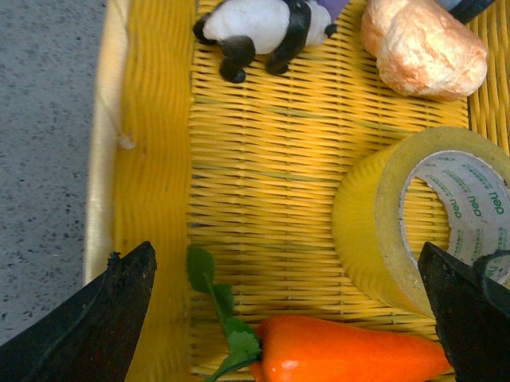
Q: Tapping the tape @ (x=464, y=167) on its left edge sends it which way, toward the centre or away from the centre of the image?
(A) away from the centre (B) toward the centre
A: A
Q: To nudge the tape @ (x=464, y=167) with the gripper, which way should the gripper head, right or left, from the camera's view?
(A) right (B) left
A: A
